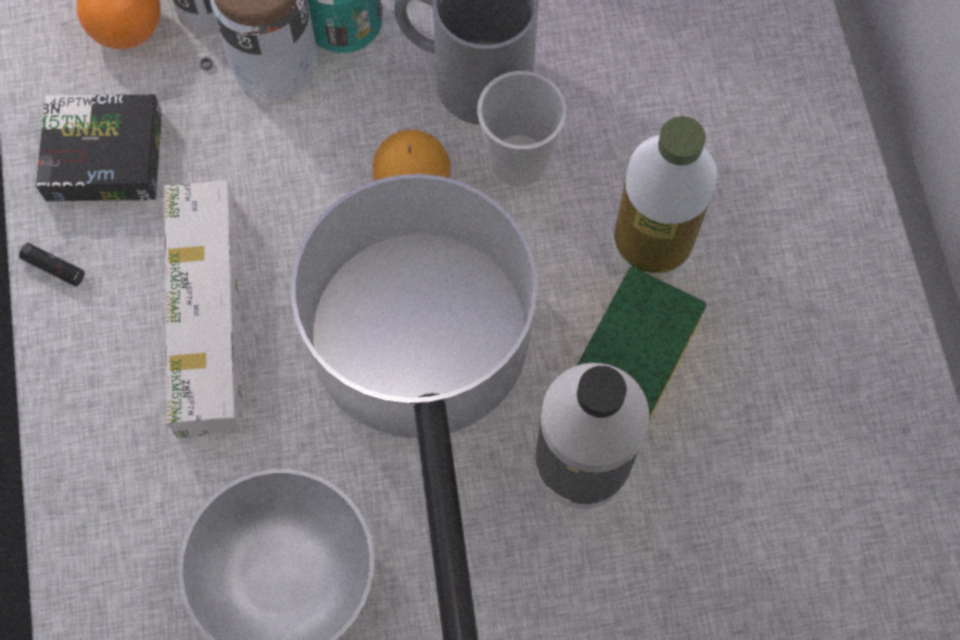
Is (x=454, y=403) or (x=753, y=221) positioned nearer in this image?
(x=454, y=403)

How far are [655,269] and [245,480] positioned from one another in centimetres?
33.9

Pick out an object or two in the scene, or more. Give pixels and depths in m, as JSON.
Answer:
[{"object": "bottle", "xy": [665, 199], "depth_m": 0.959}, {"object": "box", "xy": [99, 148], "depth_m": 1.086}]

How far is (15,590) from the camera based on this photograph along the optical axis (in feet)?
5.50

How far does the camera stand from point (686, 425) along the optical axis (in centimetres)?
103.8

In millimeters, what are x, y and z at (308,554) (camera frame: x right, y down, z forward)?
(-121, 166, 999)

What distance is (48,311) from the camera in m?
1.07

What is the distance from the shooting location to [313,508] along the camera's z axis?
3.292 ft

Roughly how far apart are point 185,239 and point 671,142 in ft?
1.21

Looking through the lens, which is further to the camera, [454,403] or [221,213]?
[221,213]

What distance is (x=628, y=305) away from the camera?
1.03 meters

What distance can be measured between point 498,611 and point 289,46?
447 millimetres

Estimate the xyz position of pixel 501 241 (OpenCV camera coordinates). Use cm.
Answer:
(1.6, -5.7, 103.4)

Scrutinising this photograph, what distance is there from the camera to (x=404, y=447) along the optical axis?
1.03m

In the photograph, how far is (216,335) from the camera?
1.02m

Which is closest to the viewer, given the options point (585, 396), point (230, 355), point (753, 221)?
point (585, 396)

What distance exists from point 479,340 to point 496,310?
1.07 inches

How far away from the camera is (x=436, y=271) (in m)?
1.08
